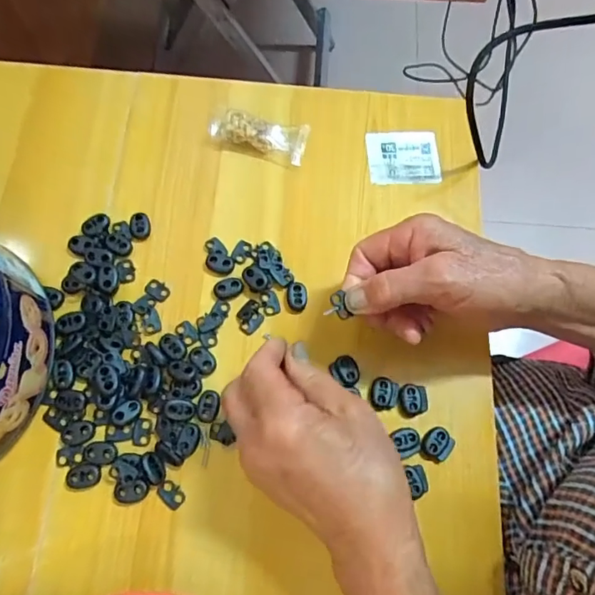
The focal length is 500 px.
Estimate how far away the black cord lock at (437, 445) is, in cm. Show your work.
Edges: (437, 426), (437, 463)
Actual size ~ 2.5 cm
Apparent size = 463 - 426 = 37 px
Distance = focal length * actual size / apparent size = 500 * 2.5 / 37 = 33.8 cm
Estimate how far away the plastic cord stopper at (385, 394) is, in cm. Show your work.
Edges: (383, 376), (383, 410)
Actual size ~ 2.4 cm
Apparent size = 410 - 376 = 34 px
Distance = focal length * actual size / apparent size = 500 * 2.4 / 34 = 35.3 cm
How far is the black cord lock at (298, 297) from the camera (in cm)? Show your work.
Edges: (297, 281), (297, 313)
Actual size ~ 2.4 cm
Apparent size = 313 - 281 = 32 px
Distance = focal length * actual size / apparent size = 500 * 2.4 / 32 = 37.5 cm
